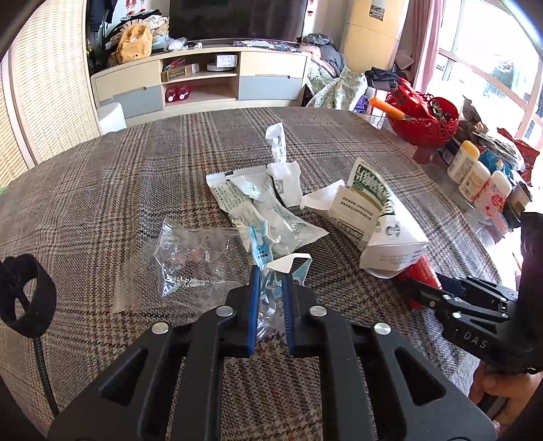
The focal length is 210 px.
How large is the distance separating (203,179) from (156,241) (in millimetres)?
95

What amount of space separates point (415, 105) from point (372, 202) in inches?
17.01

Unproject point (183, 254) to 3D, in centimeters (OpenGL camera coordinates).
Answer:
(-7.4, -3.0, -16.2)

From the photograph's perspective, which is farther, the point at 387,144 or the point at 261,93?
the point at 261,93

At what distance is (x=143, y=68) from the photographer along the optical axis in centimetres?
82.5

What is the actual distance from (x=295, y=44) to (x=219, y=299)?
74.92 inches

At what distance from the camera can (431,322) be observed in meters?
0.141

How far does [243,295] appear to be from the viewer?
89 mm

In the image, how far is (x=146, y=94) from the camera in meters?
0.966

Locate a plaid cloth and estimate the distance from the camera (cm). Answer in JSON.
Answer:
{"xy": [102, 190], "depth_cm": 20.1}

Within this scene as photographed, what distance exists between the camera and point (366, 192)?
0.152m

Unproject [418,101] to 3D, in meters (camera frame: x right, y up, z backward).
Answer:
(0.368, 0.294, -0.365)

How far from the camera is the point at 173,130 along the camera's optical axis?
0.304 m

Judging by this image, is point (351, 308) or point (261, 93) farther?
point (261, 93)

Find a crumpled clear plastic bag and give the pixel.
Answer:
[193, 261]

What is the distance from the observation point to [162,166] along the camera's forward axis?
0.242 metres

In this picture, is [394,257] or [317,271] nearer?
[394,257]

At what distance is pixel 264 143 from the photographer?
29.6cm

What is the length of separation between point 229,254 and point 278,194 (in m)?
0.082
